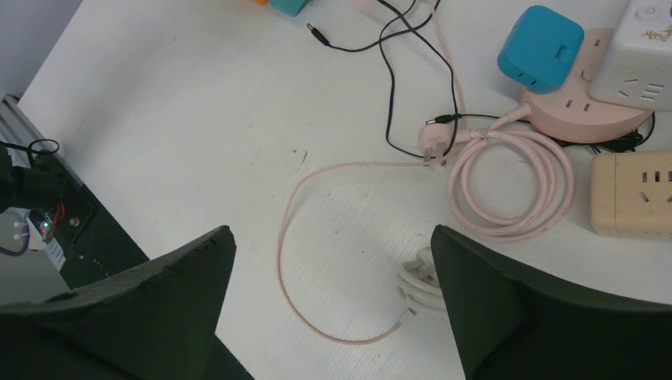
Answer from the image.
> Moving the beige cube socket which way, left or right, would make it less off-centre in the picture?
left
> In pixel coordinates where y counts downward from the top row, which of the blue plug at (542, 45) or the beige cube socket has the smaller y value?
the blue plug
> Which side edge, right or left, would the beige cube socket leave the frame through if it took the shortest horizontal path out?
right
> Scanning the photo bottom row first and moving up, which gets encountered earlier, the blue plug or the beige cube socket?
the beige cube socket
